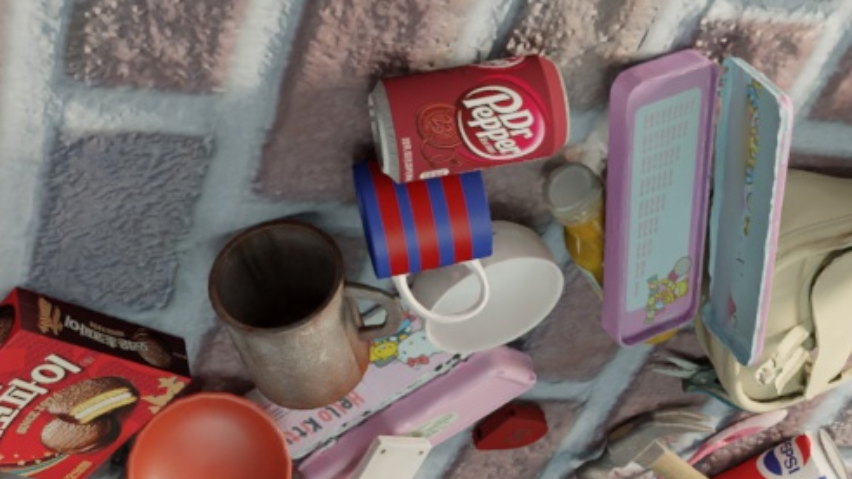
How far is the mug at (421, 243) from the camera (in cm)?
102.6
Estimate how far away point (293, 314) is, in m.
1.022
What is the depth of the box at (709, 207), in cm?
104.4
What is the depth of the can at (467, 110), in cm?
96.8
